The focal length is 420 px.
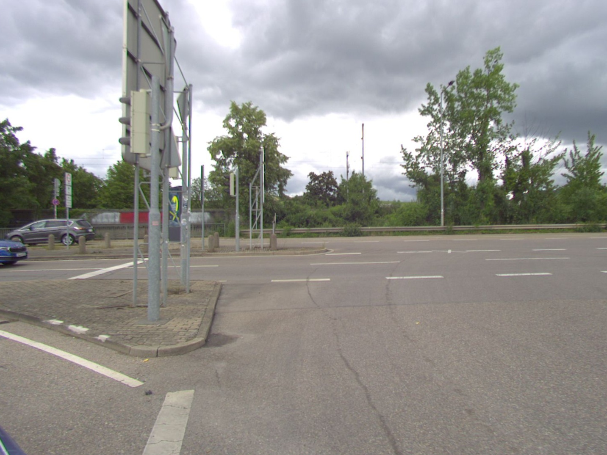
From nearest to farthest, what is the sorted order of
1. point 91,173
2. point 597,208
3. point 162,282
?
point 162,282
point 597,208
point 91,173

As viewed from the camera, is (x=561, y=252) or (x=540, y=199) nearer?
(x=561, y=252)

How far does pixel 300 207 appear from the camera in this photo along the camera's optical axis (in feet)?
110

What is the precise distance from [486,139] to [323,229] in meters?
14.9

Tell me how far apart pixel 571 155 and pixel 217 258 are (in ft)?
110

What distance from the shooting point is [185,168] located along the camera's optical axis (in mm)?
8657

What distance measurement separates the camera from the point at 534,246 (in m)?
18.3

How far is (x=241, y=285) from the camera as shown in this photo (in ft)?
31.2

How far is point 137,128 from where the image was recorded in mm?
6268

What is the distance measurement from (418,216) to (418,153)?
5.18 meters

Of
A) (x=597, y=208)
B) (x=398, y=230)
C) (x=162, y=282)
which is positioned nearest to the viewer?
(x=162, y=282)

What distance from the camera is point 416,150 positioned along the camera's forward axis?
34846 millimetres

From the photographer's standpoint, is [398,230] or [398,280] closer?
[398,280]

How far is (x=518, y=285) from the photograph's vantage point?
8578 millimetres

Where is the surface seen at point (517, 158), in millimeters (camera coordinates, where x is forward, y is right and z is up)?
(33692, 17602, 5525)

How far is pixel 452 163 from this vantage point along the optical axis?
35.5 meters

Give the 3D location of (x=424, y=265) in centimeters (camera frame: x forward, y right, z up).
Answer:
(1233, 358, -109)

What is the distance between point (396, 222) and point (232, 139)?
13993mm

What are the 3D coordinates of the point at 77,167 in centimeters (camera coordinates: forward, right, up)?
(5110, -2633, 680)

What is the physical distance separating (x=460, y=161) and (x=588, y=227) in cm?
1136

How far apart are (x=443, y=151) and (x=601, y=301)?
29067 mm

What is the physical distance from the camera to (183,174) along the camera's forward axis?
381 inches
